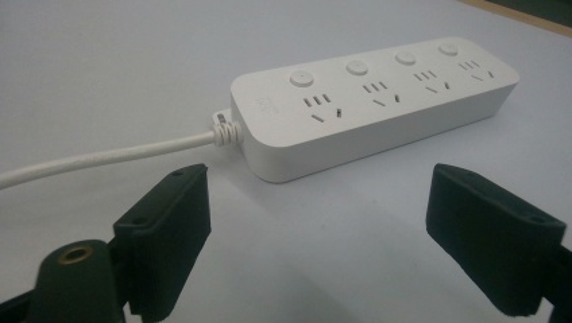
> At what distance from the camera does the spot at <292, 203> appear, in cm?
Roughly 16.3 cm.
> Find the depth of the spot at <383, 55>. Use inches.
Roughly 8.3 in.
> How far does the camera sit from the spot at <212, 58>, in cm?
Roughly 24.9 cm.
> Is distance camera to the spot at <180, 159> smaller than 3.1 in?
No.
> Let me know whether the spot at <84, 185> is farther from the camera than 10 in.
No.
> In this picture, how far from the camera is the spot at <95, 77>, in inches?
Roughly 8.7 in.
